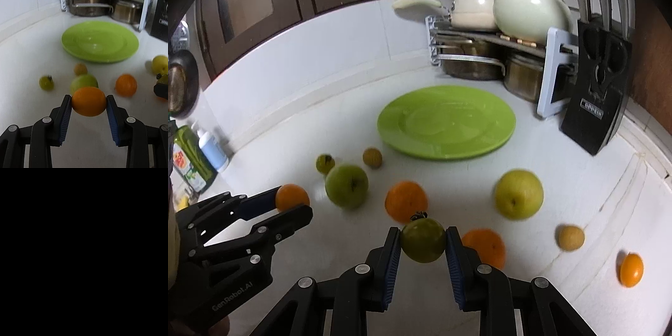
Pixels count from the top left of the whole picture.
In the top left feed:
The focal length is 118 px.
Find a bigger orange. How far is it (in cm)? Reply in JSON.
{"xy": [126, 84], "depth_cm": 19.0}
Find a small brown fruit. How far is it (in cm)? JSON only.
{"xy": [80, 69], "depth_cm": 23.4}
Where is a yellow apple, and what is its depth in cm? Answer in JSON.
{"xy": [161, 64], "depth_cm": 22.0}
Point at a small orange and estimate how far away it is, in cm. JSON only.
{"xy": [89, 101], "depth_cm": 10.6}
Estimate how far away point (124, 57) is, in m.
0.262
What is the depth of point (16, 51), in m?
0.311
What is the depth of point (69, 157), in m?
0.133
